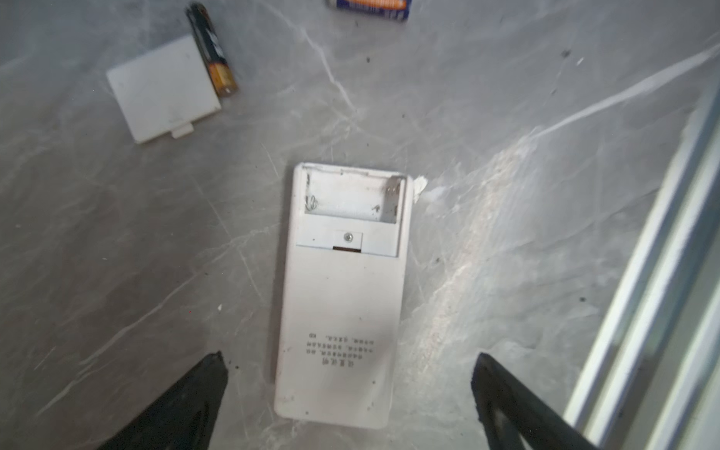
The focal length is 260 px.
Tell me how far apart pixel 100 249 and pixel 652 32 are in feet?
1.05

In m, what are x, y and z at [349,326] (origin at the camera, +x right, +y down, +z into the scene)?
(-0.006, 0.046, 0.128)

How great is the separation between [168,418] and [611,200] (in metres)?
0.21

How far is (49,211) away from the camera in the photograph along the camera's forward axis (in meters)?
0.14

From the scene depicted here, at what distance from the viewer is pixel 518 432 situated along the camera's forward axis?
0.07 metres

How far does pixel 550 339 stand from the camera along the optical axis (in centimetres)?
14.9

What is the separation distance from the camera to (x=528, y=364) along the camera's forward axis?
149 millimetres

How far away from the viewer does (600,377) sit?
0.16 m

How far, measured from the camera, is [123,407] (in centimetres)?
14.4

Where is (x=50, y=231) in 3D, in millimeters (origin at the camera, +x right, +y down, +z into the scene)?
(-176, 3, 138)

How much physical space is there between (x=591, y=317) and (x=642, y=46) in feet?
0.45

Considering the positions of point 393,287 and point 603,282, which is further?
point 603,282

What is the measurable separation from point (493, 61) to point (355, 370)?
6.58 inches

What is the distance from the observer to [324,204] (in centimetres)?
13.1

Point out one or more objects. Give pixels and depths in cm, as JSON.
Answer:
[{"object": "loose cover", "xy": [162, 89], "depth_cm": 13.2}, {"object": "black-and-orange battery", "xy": [212, 47], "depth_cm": 12.8}]

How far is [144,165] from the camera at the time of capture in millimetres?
138
